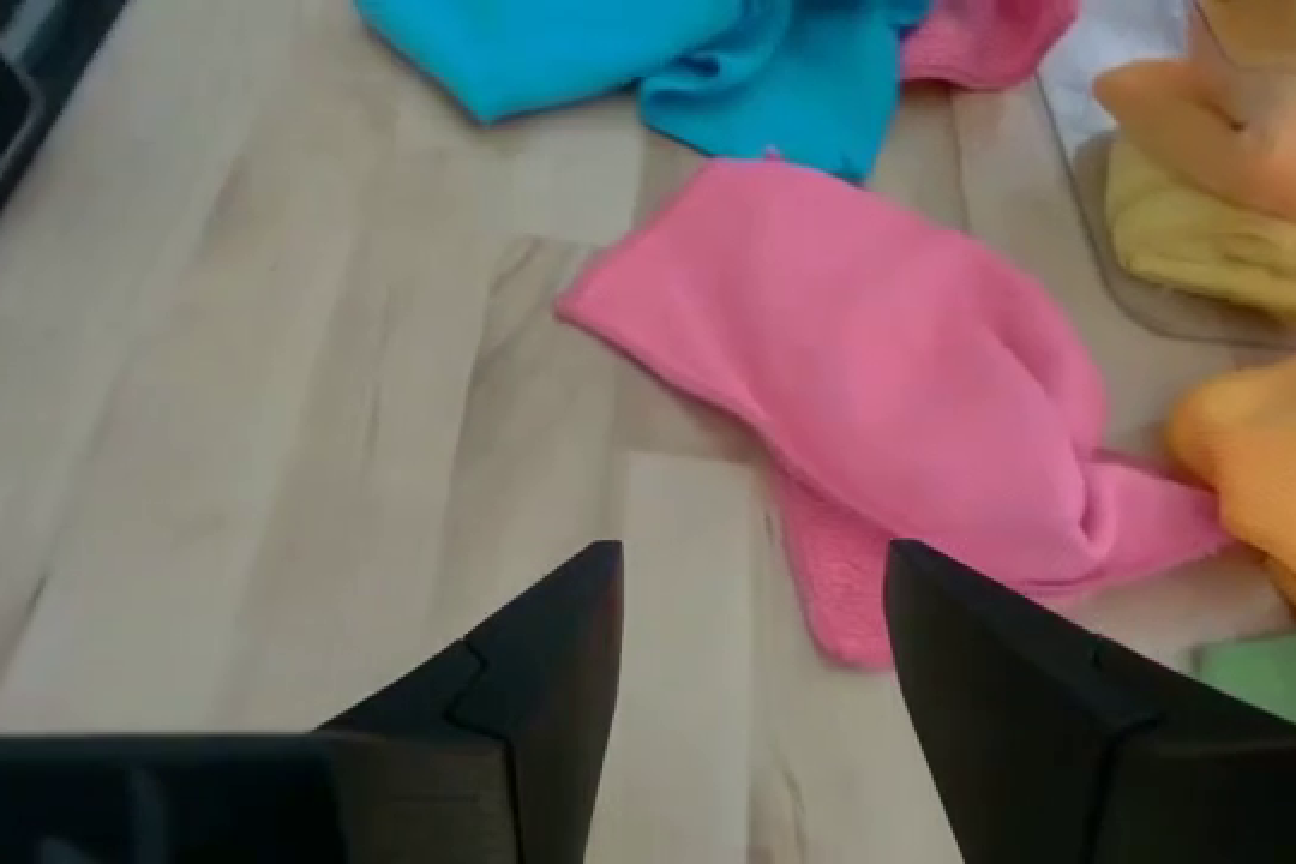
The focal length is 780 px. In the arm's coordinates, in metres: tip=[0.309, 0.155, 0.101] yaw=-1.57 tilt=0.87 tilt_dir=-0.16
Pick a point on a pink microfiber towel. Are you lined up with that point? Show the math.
Pink microfiber towel: at (819, 310)
Where the gripper would land, going straight down: (653, 704)
Gap right in the image ≈ 0.050 m
Gap up in the image ≈ 0.124 m
Image right, in the arm's axes = (cos(yaw), sin(yaw)) = (cos(-1.57), sin(-1.57)) = (0.001, -1.000)
Image up, in the arm's axes = (-sin(yaw), cos(yaw)) = (1.000, 0.001)
Move = gap right × image right + gap up × image up = 0.050 × (0.001, -1.000) + 0.124 × (1.000, 0.001) = (0.124, -0.050) m
Goal = tip + move = (0.309, 0.155) + (0.124, -0.050) = (0.433, 0.105) m
Distance to move = √(0.124² + (-0.050)²) = 0.134 m
Lined up (within 0.02 m)? 0.134 ≥ 0.02, so no
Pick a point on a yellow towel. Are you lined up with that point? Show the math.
Yellow towel: at (1196, 243)
Where the gripper would land, going straight down: (653, 704)
Gap right in the image ≈ 0.209 m
Gap up in the image ≈ 0.177 m
Image right, in the arm's axes = (cos(yaw), sin(yaw)) = (cos(-1.57), sin(-1.57)) = (0.001, -1.000)
Image up, in the arm's axes = (-sin(yaw), cos(yaw)) = (1.000, 0.001)
Move = gap right × image right + gap up × image up = 0.209 × (0.001, -1.000) + 0.177 × (1.000, 0.001) = (0.177, -0.209) m
Goal = tip + move = (0.309, 0.155) + (0.177, -0.209) = (0.486, -0.054) m
Distance to move = √(0.177² + (-0.209)²) = 0.274 m
Lined up (within 0.02 m)? 0.274 ≥ 0.02, so no
